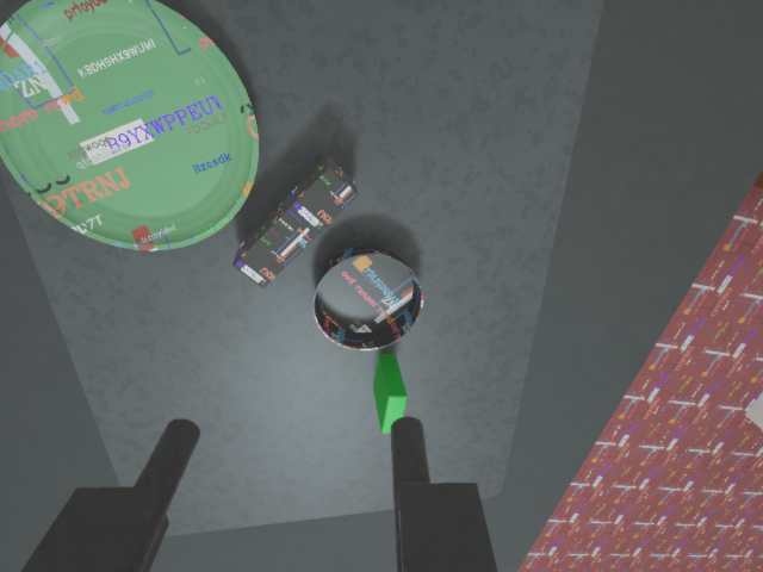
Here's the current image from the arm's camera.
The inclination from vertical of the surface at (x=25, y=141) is 67°.
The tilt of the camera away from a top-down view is 29°.
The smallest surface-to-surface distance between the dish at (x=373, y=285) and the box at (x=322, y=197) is 1 inch.
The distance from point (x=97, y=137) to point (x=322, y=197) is 6 inches.
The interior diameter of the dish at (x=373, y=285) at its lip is 3 inches.
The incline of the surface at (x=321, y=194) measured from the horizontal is 0°.
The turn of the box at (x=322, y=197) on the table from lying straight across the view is 43°.
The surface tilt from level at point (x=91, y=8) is 28°.
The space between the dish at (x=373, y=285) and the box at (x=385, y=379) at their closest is 1 inch.
